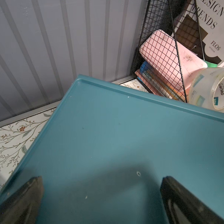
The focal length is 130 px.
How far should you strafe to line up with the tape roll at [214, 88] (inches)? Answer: For the tape roll at [214, 88]: 10.1 inches right.
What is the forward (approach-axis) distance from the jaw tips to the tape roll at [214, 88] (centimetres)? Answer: That'd be 21.0 centimetres.
